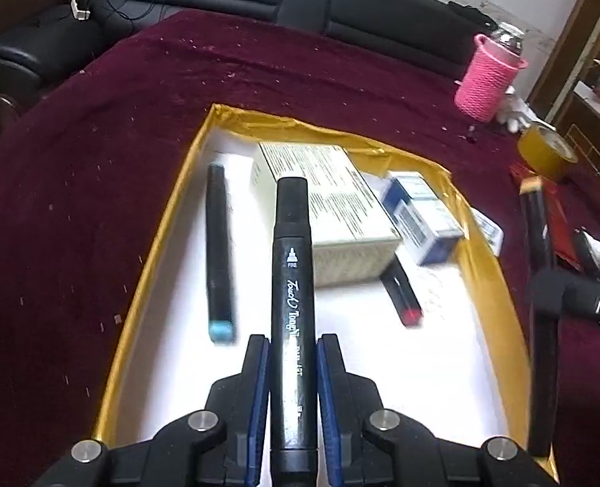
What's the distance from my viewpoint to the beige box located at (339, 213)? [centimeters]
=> The depth of the beige box located at (339, 213) is 24.1 cm.
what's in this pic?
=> A gripper with a black marker between its jaws, over a white tray that has small boxes and more markers in it.
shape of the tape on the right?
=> It's a round ring.
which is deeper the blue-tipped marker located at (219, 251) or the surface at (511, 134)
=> Between the blue-tipped marker located at (219, 251) and the surface at (511, 134), the more distant from the lens is the surface at (511, 134).
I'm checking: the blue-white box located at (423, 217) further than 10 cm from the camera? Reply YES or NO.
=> YES
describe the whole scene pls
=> A white tray with yellow-taped edges sits on a dark maroon cloth, holding a couple of boxes and some dark markers. The gripper has a black marker in its jaws in the foreground. Behind the tray there's a bottle in a pink cover, with black leather seating at the back.
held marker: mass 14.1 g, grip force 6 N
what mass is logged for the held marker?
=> It's logged at 14.1 g.
